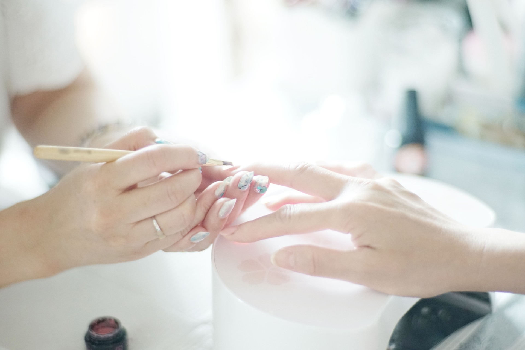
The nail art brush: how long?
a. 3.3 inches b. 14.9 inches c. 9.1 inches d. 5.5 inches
d. 5.5 inches
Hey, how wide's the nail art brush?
0.3 inches
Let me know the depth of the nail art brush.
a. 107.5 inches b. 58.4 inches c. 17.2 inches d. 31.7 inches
c. 17.2 inches
